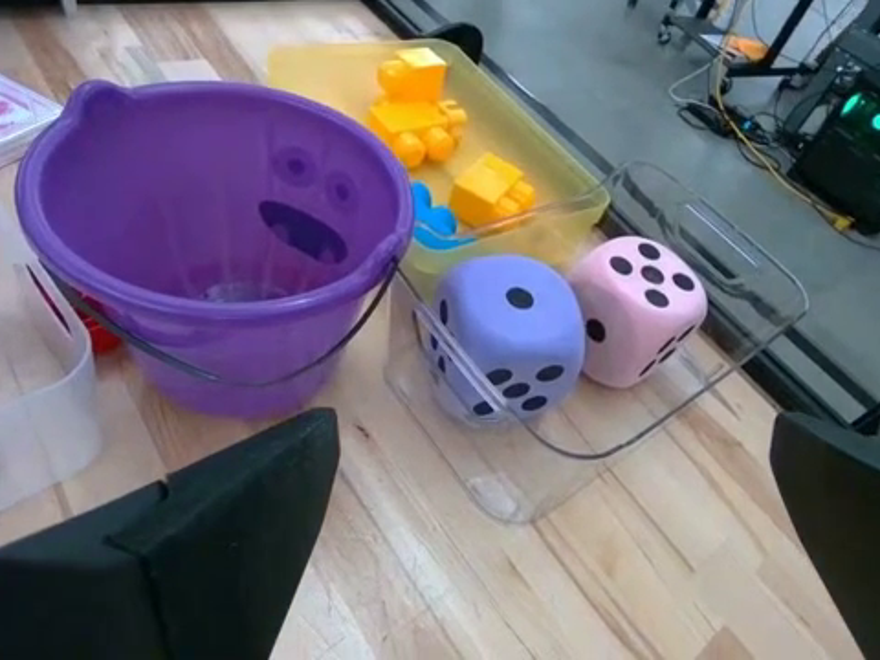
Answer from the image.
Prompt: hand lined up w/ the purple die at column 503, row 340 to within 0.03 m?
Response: no

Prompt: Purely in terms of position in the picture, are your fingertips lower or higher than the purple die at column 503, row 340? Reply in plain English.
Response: In the picture, the fingertips appear lower than the purple die at column 503, row 340.

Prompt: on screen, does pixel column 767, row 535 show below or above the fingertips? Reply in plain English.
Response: Pixel column 767, row 535 appears below the fingertips in the image.

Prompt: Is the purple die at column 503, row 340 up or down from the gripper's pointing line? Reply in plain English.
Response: To aim directly at the purple die at column 503, row 340, the end effector must shift, in its own frame, down.

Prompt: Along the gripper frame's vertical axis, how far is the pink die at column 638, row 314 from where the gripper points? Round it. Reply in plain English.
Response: The gripper's vertical error to the pink die at column 638, row 314, expressed in its own frame, is 0.07 m down.

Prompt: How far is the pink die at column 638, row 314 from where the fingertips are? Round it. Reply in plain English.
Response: Straight-line range from the fingertips to the pink die at column 638, row 314: 0.29 m.

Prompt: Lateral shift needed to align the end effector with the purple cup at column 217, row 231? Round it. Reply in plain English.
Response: Lining my fingers up with the purple cup at column 217, row 231 takes a sideways move of 0.19 m left.

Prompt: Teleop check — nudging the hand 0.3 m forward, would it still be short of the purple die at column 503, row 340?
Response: no

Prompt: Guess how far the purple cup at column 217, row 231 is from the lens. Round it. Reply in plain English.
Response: Relative to the camera, the purple cup at column 217, row 231 sits at a depth of 0.37 m.

